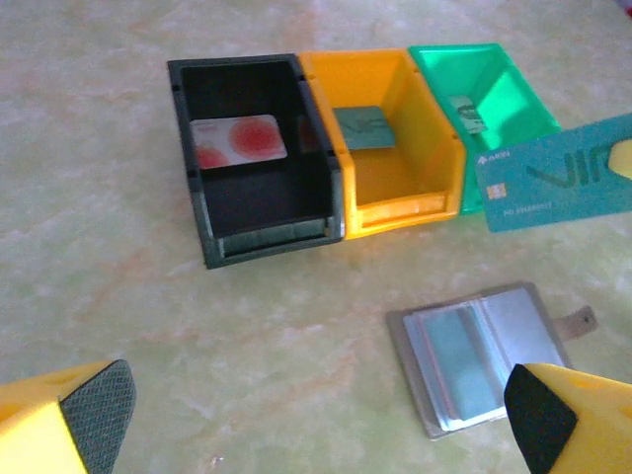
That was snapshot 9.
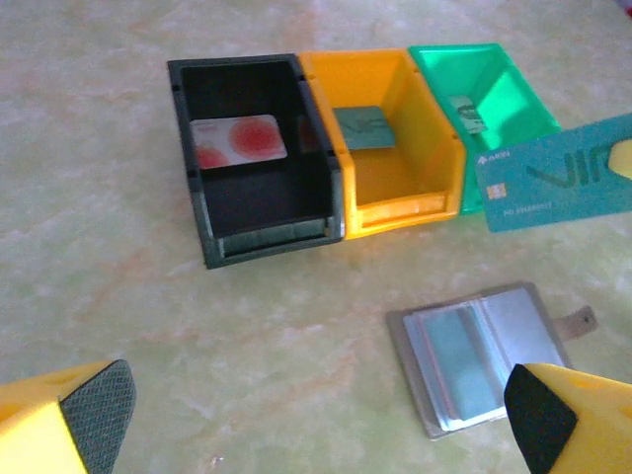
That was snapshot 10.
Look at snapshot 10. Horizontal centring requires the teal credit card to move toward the left.
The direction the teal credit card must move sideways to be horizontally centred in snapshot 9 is left.
